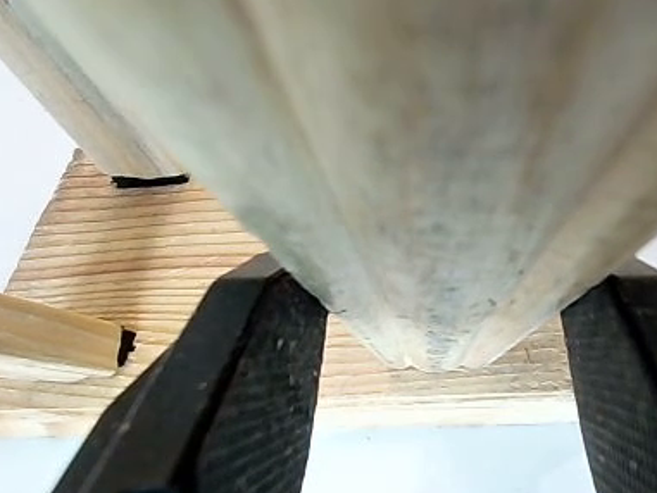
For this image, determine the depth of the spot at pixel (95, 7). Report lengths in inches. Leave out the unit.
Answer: 1.7
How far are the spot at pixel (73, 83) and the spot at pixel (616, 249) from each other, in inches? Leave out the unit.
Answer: 7.7
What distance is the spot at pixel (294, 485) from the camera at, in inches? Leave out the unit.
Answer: 3.2
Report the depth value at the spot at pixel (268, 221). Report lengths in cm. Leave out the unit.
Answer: 6.4
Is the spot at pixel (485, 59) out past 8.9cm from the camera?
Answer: no
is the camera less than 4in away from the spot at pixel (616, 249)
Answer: yes
